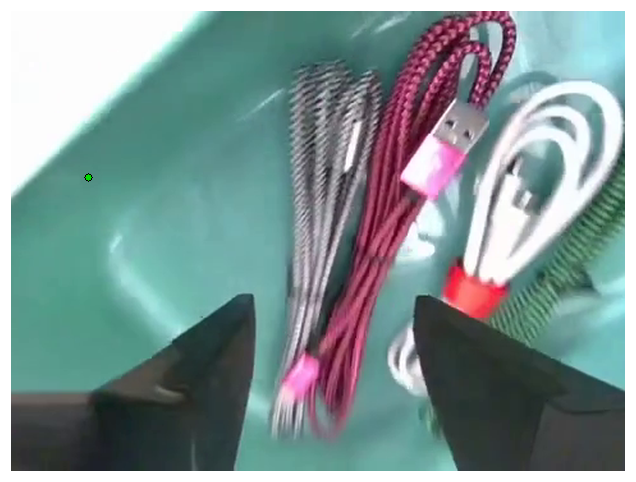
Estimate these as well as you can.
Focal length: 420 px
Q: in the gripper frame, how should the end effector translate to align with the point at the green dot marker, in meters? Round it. 0.10 m to the left / 0.02 m up
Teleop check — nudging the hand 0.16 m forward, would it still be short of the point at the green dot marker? No
